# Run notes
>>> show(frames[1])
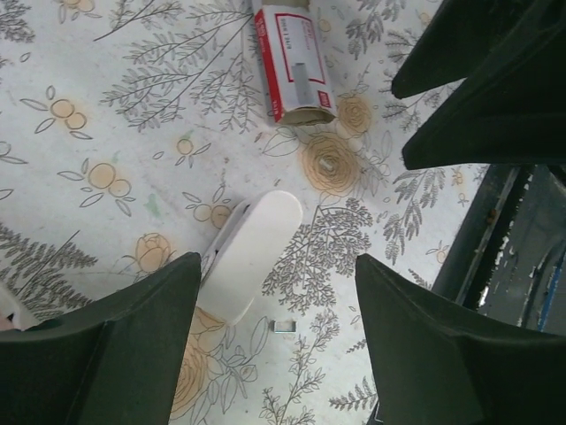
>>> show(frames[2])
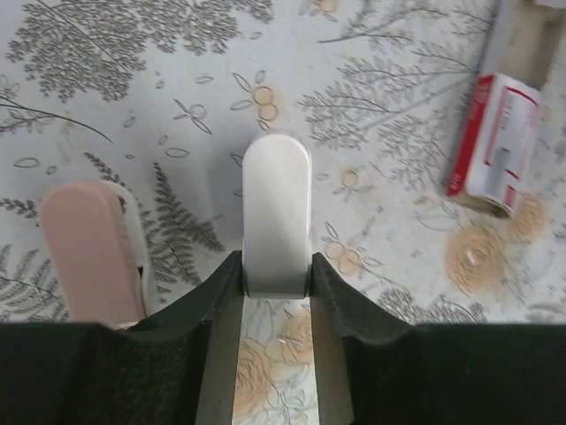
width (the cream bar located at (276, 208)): 0.9 inches
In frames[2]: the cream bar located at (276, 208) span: 2.1 inches
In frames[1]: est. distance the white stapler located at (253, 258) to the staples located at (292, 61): 4.6 inches
